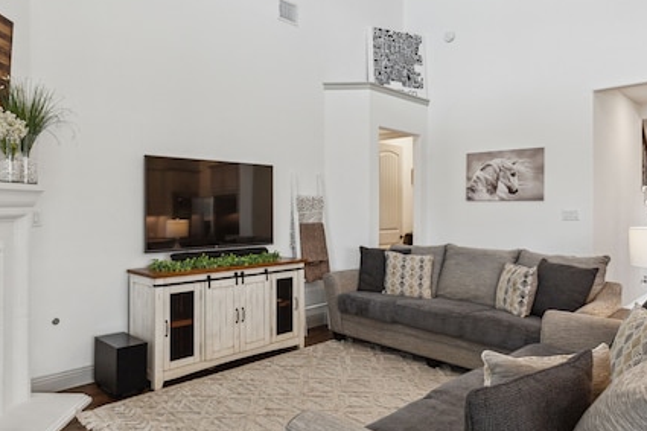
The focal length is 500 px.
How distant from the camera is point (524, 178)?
5618 millimetres

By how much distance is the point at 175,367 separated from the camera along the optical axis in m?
3.50

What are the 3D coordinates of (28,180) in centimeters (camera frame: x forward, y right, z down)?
(290, -180, -21)

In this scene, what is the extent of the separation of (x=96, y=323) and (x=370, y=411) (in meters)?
2.05

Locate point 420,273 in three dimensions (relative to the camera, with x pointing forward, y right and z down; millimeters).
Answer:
(4466, 848, 507)

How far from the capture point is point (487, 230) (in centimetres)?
589

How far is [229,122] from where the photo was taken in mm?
4514

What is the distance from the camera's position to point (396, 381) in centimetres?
366

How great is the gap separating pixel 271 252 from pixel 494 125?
2.97m

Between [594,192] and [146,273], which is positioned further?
[594,192]

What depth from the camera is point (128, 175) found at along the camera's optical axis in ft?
12.3

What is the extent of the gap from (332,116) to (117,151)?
250cm

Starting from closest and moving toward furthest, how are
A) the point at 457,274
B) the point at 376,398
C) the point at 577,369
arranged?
the point at 577,369
the point at 376,398
the point at 457,274

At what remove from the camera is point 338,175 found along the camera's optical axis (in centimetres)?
544

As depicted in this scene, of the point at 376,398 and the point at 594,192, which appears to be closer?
the point at 376,398

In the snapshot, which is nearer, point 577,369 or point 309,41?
point 577,369

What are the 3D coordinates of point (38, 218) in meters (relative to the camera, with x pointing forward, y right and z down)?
(3.25, -1.93, 0.02)

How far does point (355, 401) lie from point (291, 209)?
89.0 inches

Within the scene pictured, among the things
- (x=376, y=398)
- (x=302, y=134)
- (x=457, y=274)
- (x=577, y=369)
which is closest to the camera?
(x=577, y=369)

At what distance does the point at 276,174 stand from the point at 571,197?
3041mm

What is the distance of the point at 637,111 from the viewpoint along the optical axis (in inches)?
242

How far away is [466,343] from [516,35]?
3665 millimetres

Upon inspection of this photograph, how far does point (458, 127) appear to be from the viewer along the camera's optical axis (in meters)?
6.08
